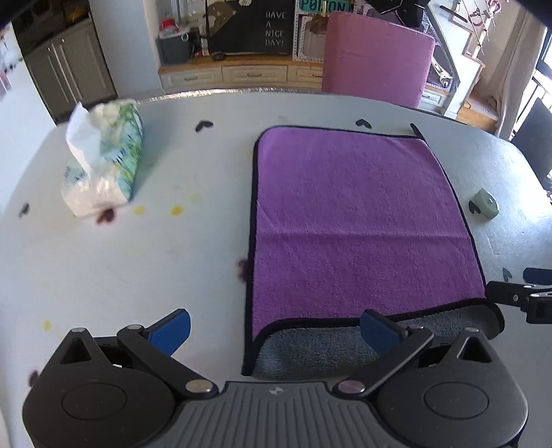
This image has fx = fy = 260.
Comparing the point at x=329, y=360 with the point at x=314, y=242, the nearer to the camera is the point at x=329, y=360.
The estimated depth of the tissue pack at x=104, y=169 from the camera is 0.233 metres.
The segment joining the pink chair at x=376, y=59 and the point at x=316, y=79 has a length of 0.520 metres.
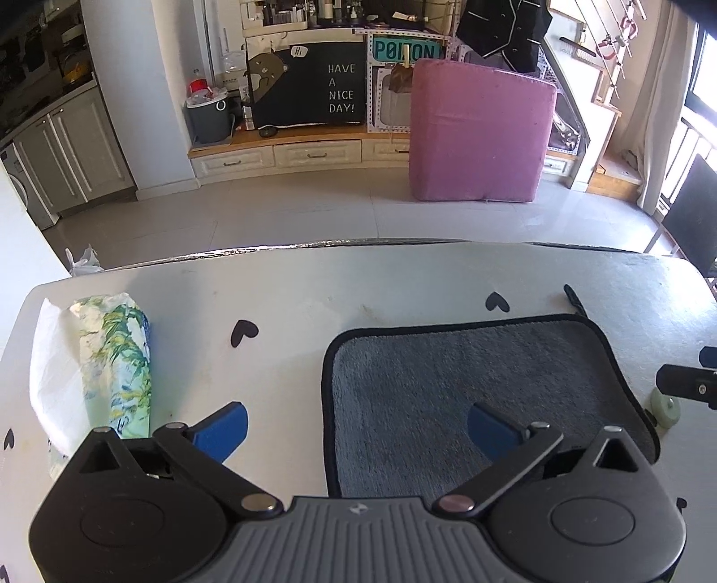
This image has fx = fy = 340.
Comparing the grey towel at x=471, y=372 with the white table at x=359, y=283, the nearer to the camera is the grey towel.
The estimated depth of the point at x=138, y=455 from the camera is 0.081 metres.
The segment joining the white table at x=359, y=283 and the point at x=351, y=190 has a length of 1.458 metres.
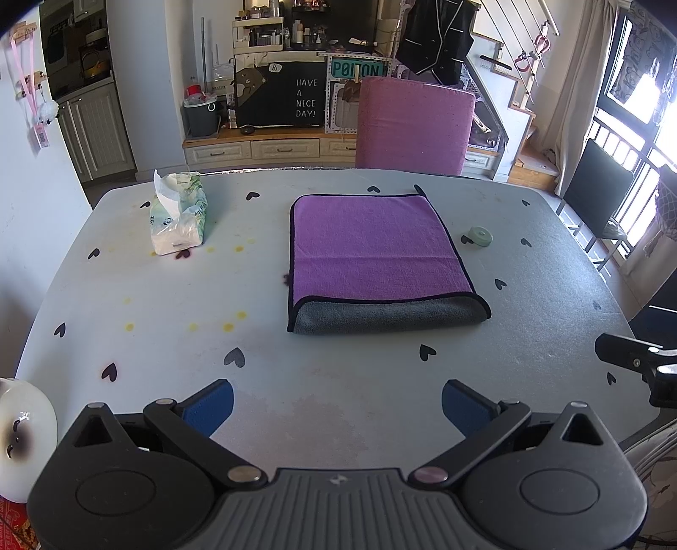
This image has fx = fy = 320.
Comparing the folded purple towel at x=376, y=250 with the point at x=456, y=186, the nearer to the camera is the folded purple towel at x=376, y=250.
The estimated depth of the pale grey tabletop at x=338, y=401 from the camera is 0.362 metres.
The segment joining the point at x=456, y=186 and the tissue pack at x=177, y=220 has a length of 0.615 metres.
